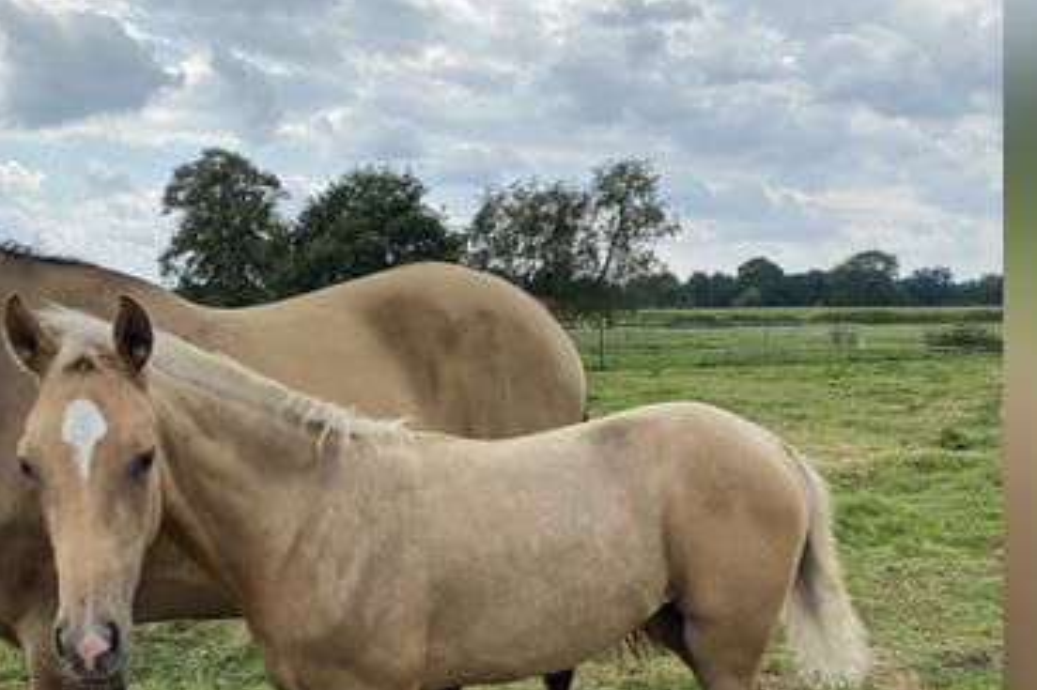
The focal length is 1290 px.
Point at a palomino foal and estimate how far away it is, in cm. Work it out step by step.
Location: (438, 575)
Opposite edges: (23, 449), (852, 677)
Size in pixels = √((852 − 23)² + (677 − 449)²) = 860 px
Physical size ≈ 150.0 cm
Distance = focal length × physical size / size in pixels = 1290 × 150.0 / 860 = 225.0 cm
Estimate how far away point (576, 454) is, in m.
2.398
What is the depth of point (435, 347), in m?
3.346
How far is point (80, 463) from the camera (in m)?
1.873
